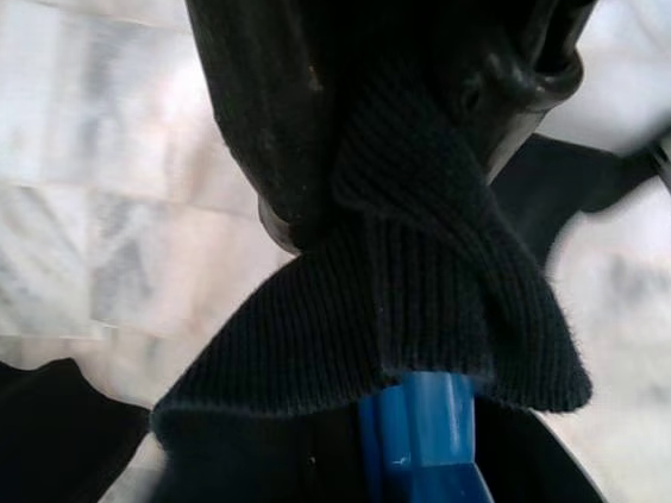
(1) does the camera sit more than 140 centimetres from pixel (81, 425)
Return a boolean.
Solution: false
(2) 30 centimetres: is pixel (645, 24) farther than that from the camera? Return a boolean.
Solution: true
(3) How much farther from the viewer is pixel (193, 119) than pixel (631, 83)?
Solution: around 12.6 centimetres
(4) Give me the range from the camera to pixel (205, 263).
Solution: around 83.0 centimetres
